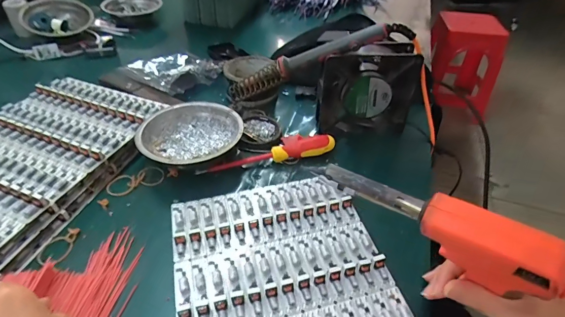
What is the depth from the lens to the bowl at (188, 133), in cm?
45.2
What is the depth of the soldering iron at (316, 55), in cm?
46.0
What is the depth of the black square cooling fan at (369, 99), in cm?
47.6
